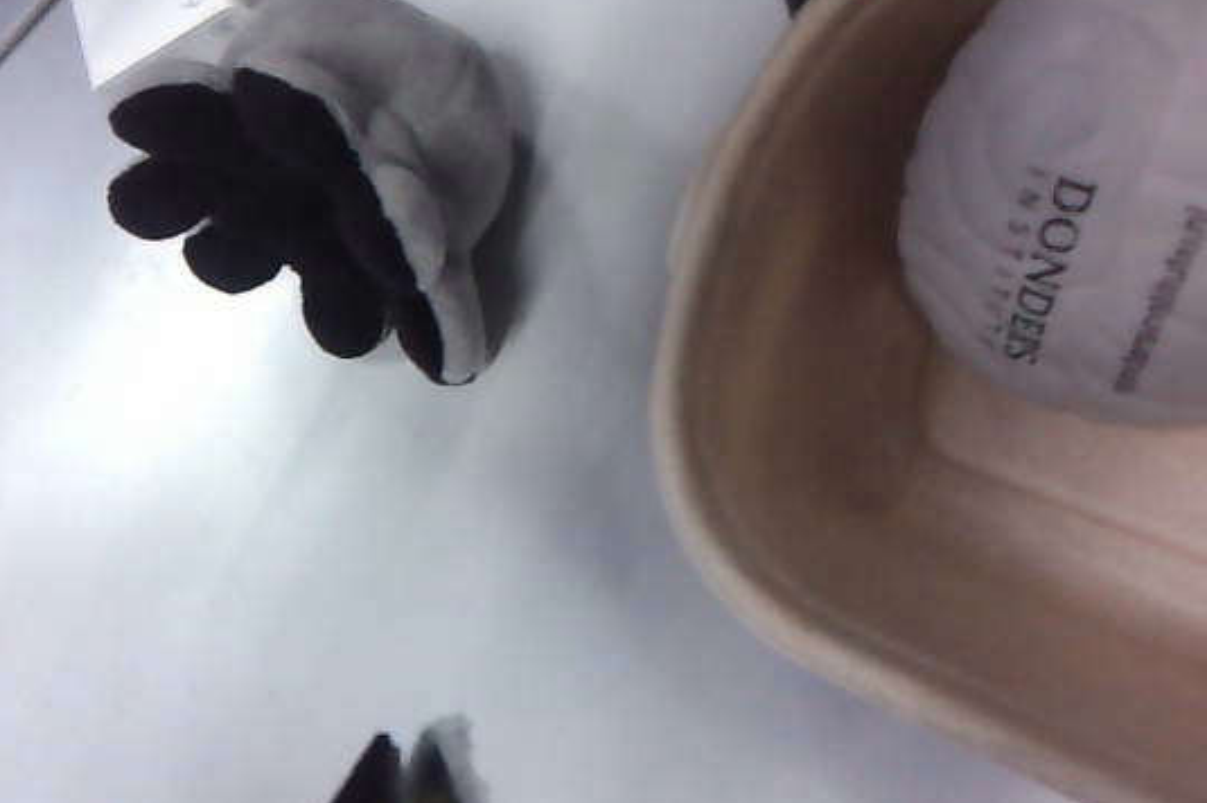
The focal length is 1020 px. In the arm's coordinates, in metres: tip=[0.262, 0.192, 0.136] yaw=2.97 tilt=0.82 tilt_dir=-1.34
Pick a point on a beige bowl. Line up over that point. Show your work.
Beige bowl: pixel (984, 560)
Spot straight below the gripper: (688, 643)
Gap right in the image ~ 0.052 m
Gap up in the image ~ 0.017 m
Image right, in the arm's axes = (cos(yaw), sin(yaw)) = (cos(2.97), sin(2.97)) = (-0.985, 0.171)
Image up, in the arm's axes = (-sin(yaw), cos(yaw)) = (-0.171, -0.985)
Move = gap right * image right + gap up * image up = 0.052 * (-0.985, 0.171) + 0.017 * (-0.171, -0.985) = (-0.054, -0.008) m
Goal = tip + move = (0.262, 0.192) + (-0.054, -0.008) = (0.208, 0.184) m
Length of the move = sqrt((-0.054)**2 + (-0.008)**2) = 0.055 m
Lined up before moving (within 0.02 m)? 0.055 >= 0.02, so no
